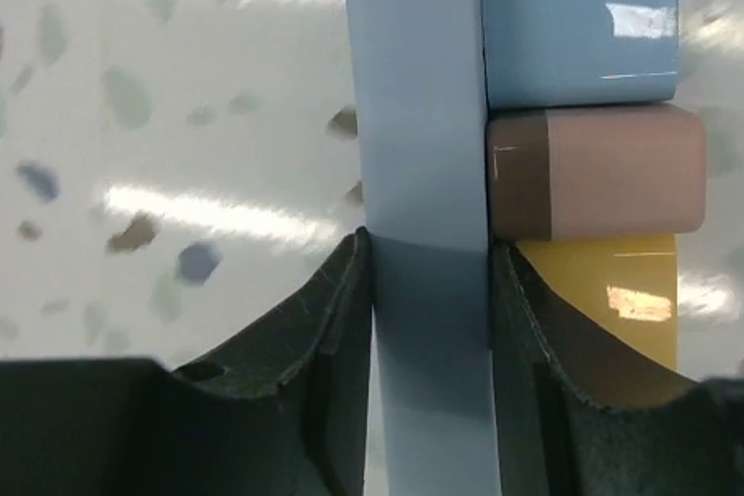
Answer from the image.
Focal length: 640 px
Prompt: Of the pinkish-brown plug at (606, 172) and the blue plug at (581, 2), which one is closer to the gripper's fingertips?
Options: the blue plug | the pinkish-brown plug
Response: the pinkish-brown plug

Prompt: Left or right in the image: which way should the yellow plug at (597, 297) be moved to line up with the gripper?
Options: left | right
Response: left

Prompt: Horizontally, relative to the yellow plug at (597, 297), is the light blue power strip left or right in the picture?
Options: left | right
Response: left

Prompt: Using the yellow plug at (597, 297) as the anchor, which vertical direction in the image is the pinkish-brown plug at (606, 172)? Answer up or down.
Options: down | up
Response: up

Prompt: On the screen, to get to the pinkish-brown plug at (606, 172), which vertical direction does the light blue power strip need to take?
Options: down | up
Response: down

